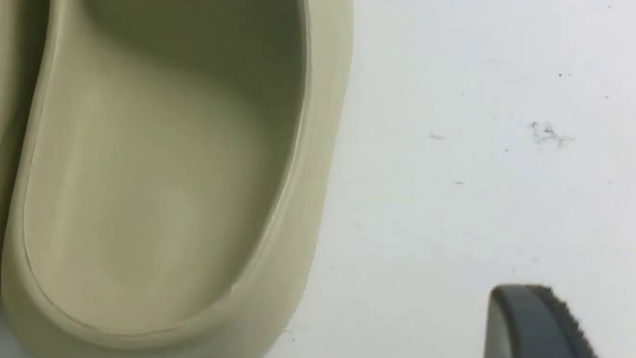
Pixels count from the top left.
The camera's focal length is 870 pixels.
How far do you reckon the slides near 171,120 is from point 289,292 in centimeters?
7.6
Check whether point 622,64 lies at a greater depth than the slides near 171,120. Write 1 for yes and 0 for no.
1
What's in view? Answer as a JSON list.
["olive-beige item with a rounded, rimmed hollow", "part of another olive-beige item", "white surface with dark marks", "dark grey ridged gripper finger"]
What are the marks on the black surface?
The surface is white, not black, and it has small dark specks and smudges on it.
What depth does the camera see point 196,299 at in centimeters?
25.0
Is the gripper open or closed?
I can't tell, because only one finger of it is in view.
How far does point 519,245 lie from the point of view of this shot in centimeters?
29.9
